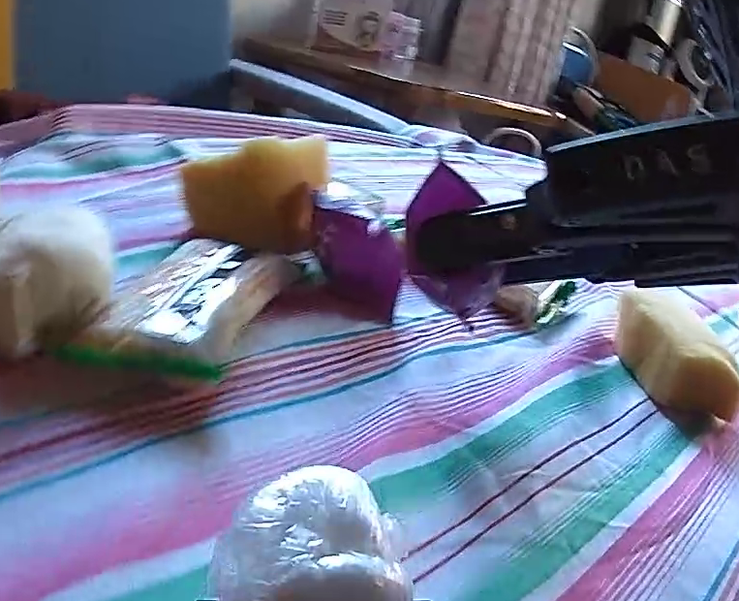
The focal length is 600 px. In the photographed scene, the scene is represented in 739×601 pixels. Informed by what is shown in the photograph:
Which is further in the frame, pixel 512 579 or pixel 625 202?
pixel 512 579

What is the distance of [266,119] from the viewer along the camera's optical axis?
1.795 feet

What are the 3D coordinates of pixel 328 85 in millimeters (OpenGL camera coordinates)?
(-66, 406, -1064)

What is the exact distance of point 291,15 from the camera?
132.9 cm

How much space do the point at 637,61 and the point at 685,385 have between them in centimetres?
228.6

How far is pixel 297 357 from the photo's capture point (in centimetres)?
22.9

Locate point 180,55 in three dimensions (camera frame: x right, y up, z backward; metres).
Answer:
(-0.293, 0.422, -0.899)

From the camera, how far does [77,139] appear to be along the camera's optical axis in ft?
1.33

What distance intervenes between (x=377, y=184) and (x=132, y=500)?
350mm

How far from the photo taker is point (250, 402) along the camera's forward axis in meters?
0.20

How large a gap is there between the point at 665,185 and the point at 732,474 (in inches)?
7.39

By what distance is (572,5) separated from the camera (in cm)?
157.8

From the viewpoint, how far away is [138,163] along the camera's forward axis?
38.5cm

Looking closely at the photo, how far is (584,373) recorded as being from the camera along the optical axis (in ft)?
0.90

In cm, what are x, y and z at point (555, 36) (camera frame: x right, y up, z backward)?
(55.0, 81.1, -159.5)

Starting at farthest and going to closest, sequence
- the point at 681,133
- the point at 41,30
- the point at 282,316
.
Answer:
the point at 41,30
the point at 282,316
the point at 681,133

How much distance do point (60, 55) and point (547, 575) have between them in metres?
0.92

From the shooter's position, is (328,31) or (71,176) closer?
(71,176)

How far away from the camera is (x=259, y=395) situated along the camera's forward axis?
0.659 ft

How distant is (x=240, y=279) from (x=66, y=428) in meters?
0.09

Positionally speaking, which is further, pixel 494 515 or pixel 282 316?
pixel 282 316

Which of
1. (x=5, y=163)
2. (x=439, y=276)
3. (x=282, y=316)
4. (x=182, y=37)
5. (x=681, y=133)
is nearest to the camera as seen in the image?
(x=681, y=133)

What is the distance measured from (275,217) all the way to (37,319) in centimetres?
12.7
